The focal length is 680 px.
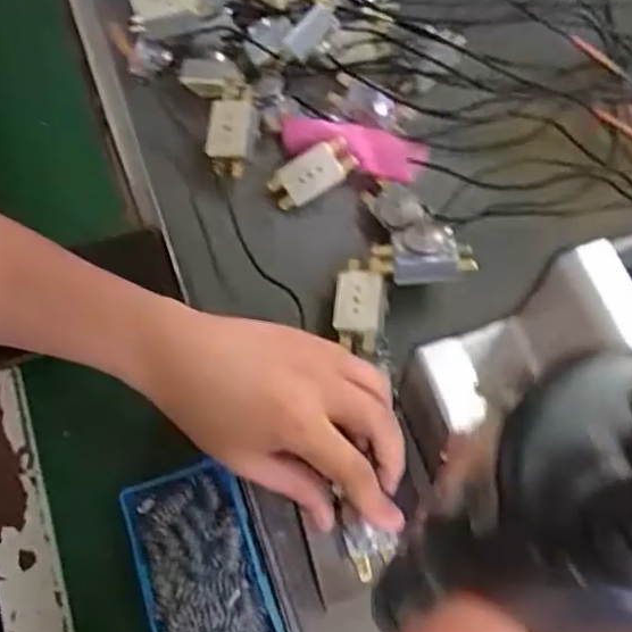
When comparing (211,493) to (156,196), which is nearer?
(211,493)

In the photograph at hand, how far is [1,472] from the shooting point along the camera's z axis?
430 millimetres

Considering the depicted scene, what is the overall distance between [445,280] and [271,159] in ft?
0.536

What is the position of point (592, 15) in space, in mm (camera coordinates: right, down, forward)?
(189, -205, 478)

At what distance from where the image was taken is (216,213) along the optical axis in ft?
1.535

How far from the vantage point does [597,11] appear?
47.6 centimetres

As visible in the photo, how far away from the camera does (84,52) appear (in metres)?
0.554

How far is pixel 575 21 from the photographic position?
19.00 inches

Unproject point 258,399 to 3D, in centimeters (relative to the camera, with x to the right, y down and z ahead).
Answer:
(-2.8, 4.1, 32.9)

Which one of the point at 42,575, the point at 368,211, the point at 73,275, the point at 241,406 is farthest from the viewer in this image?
the point at 368,211

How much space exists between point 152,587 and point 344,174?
28.7cm

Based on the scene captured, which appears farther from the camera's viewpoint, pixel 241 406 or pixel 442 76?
pixel 442 76

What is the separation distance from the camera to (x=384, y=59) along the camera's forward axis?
48.4 centimetres

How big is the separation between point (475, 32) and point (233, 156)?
19.8cm

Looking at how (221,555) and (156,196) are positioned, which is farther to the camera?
(156,196)

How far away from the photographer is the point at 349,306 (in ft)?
1.376

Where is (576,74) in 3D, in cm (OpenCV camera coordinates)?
(18.3, -16.9, 49.0)

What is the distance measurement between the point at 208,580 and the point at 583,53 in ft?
1.402

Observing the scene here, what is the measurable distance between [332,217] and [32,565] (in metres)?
0.295

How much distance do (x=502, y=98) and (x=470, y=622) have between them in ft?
1.388

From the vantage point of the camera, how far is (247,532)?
39.3cm

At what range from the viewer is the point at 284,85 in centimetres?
47.2

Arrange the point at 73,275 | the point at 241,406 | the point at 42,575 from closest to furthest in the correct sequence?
the point at 241,406
the point at 73,275
the point at 42,575
